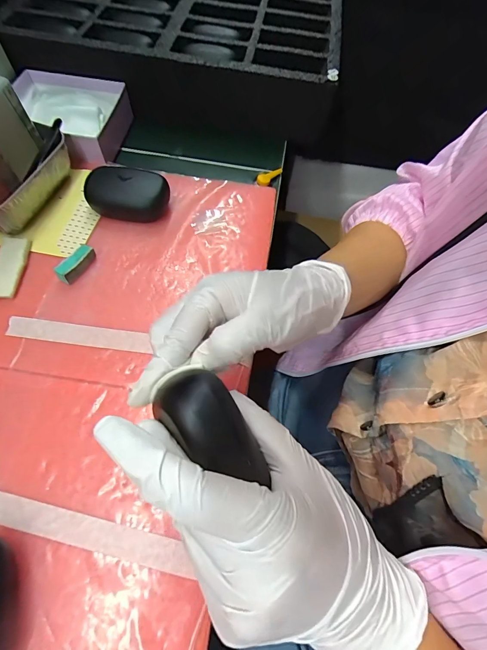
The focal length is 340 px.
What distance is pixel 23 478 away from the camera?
25.2 centimetres

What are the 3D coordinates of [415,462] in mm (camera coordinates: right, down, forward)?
(90, 72, 176)

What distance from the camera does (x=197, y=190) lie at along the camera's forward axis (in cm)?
39.6

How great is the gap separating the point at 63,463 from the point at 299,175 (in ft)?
2.831

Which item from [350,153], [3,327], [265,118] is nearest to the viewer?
[3,327]

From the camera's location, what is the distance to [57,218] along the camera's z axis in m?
0.365

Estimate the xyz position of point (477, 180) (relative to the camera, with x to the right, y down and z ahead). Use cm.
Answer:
(15.1, -9.3, 21.8)

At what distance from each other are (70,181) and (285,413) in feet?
1.233

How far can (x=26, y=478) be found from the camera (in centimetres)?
25.3

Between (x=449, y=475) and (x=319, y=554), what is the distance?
0.246ft

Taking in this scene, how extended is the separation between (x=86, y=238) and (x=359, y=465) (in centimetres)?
33.4

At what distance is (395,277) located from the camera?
29.3cm

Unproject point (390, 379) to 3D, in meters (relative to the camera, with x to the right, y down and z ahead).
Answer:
(0.095, 0.035, 0.217)

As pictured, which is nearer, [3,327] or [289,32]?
[3,327]

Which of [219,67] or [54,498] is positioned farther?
[219,67]

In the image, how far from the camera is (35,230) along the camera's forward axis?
351 mm

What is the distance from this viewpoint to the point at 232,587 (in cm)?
12.7

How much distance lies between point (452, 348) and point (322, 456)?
18.1 cm

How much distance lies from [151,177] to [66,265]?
0.418 feet

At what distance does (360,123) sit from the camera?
26.91 inches

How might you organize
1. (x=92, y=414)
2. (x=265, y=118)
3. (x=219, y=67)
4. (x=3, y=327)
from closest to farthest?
(x=92, y=414)
(x=3, y=327)
(x=219, y=67)
(x=265, y=118)

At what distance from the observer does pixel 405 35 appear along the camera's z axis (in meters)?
0.582

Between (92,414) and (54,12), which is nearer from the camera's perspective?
(92,414)
